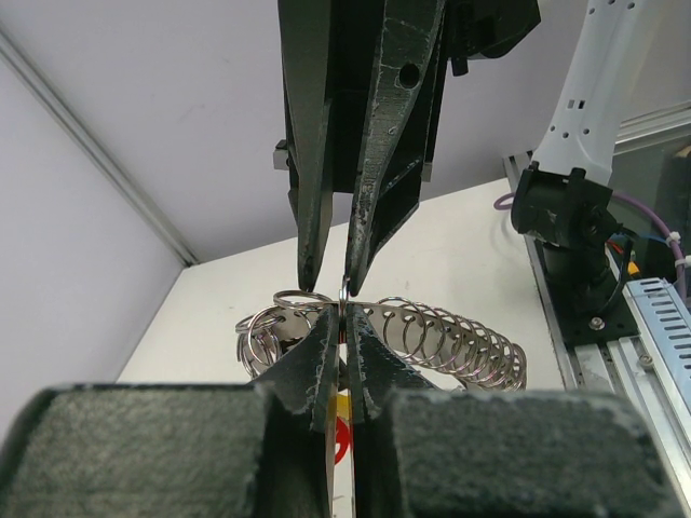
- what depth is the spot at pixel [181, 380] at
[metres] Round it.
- 0.67 m
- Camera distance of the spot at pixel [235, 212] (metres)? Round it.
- 0.90 m
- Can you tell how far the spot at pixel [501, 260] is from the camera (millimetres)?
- 567 mm
